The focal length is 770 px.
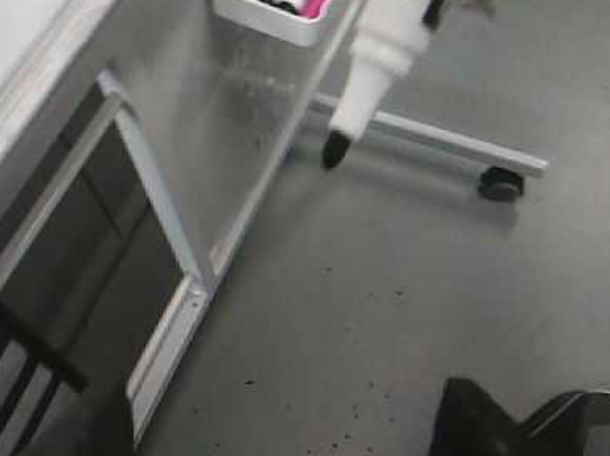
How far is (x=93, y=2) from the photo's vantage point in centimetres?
34.0

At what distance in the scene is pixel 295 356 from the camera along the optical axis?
3.594 feet

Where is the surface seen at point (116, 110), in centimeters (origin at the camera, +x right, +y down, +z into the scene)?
(-11.2, -7.0, 45.6)

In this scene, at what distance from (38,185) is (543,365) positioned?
84.0 centimetres

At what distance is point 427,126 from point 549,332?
349 mm

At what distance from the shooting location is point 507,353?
3.578 feet

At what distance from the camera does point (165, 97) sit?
0.512 metres

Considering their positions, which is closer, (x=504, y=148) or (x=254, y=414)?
(x=254, y=414)

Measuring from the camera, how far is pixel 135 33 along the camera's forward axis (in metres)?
0.441

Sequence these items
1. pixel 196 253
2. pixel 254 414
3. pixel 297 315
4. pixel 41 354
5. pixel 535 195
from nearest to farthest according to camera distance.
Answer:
pixel 41 354, pixel 196 253, pixel 254 414, pixel 297 315, pixel 535 195

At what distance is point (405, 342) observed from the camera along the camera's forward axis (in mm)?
1102

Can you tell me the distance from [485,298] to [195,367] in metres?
0.428

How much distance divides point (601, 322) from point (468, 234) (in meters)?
0.220

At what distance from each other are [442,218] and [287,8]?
721 millimetres

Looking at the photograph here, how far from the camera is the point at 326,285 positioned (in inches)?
45.15

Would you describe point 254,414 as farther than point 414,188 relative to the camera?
No

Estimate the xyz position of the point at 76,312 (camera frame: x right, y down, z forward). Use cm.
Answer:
(-31.9, 11.8, 107.3)

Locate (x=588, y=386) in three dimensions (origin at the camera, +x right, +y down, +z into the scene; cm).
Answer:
(38.2, 21.3, 106.5)

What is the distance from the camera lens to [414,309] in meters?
1.125

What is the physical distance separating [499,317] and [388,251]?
185 millimetres

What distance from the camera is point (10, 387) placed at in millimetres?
432

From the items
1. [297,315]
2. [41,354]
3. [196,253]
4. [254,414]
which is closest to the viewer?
[41,354]

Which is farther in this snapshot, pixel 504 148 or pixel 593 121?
pixel 593 121
